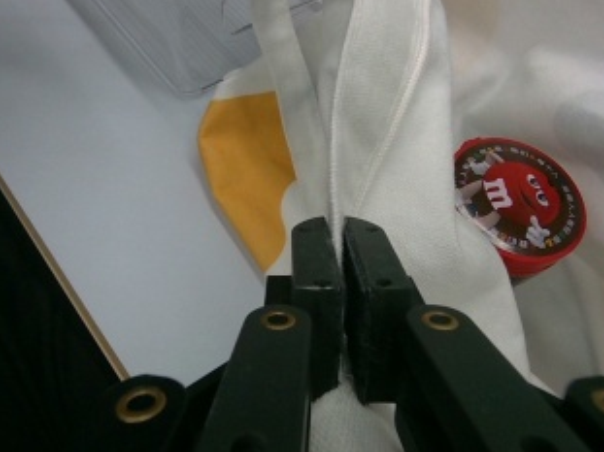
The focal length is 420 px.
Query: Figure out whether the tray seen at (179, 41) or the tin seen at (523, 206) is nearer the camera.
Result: The tin.
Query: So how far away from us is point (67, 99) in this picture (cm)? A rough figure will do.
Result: About 27 cm.
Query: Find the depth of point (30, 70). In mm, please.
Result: About 279 mm.
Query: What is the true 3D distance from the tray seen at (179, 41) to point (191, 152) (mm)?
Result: About 100 mm.
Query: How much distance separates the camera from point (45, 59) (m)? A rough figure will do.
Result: About 0.29 m.
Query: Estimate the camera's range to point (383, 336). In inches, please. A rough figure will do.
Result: About 3 in.
